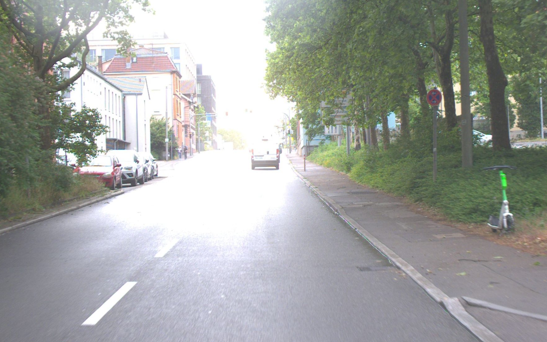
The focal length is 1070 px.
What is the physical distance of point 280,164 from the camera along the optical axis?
77500 mm

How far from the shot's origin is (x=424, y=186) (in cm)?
2934

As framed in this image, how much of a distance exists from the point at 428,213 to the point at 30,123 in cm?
875

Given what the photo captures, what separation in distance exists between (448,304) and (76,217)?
14932 millimetres

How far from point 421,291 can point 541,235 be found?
496 cm

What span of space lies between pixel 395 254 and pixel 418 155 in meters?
19.2

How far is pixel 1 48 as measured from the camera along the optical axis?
18986 mm

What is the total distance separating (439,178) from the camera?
26.7m

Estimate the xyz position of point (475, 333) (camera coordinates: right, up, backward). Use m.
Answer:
(1.71, -1.36, -8.98)

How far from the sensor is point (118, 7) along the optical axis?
38.1 meters

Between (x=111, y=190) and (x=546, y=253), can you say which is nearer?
(x=546, y=253)

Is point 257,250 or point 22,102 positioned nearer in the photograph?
point 257,250

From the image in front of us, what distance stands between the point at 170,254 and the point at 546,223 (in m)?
6.01

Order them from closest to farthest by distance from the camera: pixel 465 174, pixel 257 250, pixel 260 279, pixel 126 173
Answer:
pixel 260 279
pixel 257 250
pixel 465 174
pixel 126 173

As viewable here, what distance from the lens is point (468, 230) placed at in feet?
62.6

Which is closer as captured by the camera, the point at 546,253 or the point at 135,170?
the point at 546,253

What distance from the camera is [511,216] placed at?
1728cm

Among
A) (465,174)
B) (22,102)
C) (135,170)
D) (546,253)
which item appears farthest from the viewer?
(135,170)

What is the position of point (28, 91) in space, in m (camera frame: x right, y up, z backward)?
(-4.94, 1.60, -21.56)

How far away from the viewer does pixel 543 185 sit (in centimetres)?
2009

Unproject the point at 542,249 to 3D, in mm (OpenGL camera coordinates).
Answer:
(3826, -1104, -15110)

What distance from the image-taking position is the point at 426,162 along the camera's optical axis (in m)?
34.2

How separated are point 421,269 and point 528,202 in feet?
21.5
